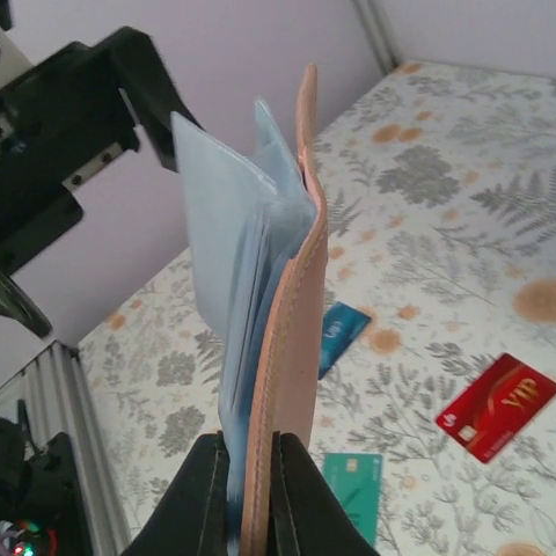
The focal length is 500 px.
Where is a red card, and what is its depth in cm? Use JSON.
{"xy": [511, 393], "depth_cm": 39.6}
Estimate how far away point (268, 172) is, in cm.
12.4
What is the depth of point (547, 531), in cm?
32.8
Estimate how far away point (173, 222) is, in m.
0.812
